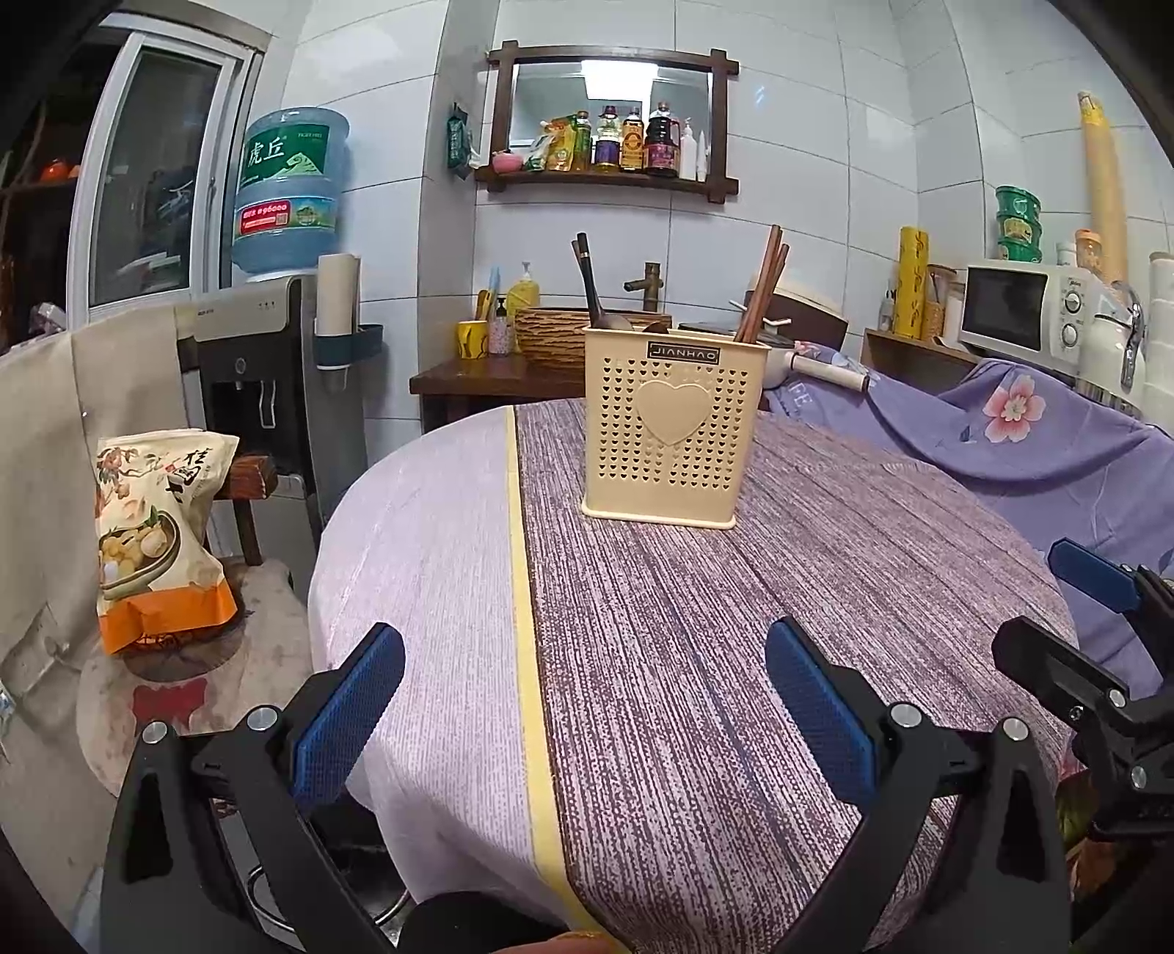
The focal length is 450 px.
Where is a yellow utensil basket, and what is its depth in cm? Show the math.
Location: (670, 402)
Edges: (587, 420), (752, 434)
Apparent size = √((752 − 587)² + (434 − 420)²) = 166 px
Real size ≈ 13.0 cm
Depth = focal length × real size ÷ apparent size = 450 × 13.0 ÷ 166 = 35.2 cm
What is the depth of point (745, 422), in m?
0.330
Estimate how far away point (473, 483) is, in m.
0.427
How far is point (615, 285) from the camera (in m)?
1.253
